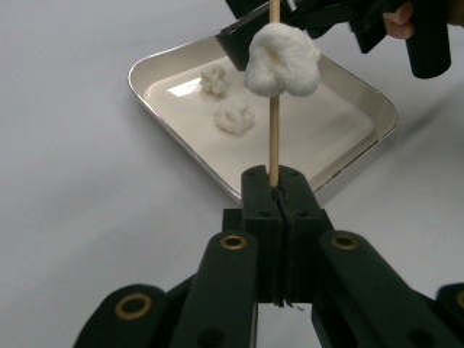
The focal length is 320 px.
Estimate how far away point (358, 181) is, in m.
0.203
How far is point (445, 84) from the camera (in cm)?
29.3
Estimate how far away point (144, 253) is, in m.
0.153
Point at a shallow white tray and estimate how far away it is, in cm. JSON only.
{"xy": [337, 121], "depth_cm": 23.4}
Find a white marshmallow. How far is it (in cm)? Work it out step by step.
Pixel: (283, 51)
Edge pixels: (281, 92), (284, 24)
Span in pixels = √((284 - 281)² + (92 - 24)²) = 68 px
Real span ≈ 1.8 cm
Distance from the camera = focal length × real span / span in pixels = 320 × 1.8 / 68 = 8.5 cm
